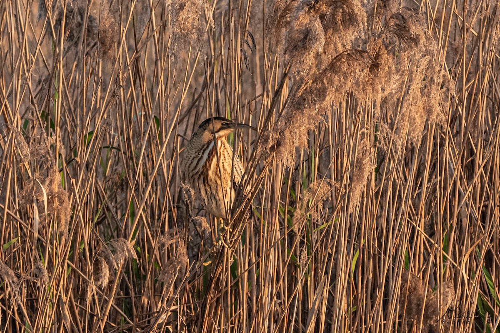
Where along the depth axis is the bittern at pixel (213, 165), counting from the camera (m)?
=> 2.552 meters.
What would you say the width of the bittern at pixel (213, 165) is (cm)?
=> 16.8 centimeters.
